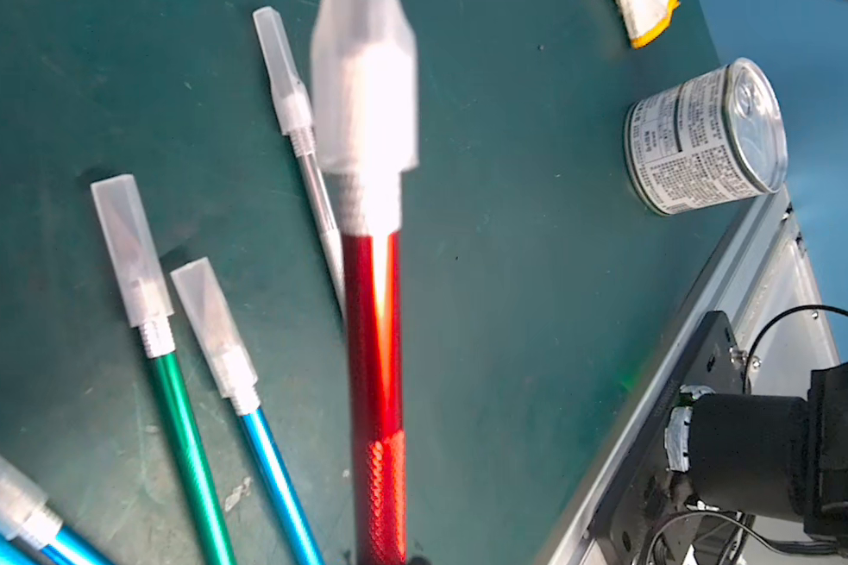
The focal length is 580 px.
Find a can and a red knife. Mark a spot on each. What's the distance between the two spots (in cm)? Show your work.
Can: at (706, 138), depth ≈ 32.4 cm
Red knife: at (375, 384), depth ≈ 7.6 cm
Offset across the image ≈ 19.6 cm
Depth offset = 32.4 - 7.6 = 24.8 cm
Straight-line distance = sqrt(offset across the image^2 + depth offset^2) = sqrt(19.6^2 + 24.8^2) = 31.6 cm
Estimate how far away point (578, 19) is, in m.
0.337
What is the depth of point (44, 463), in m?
0.151
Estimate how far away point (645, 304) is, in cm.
35.0
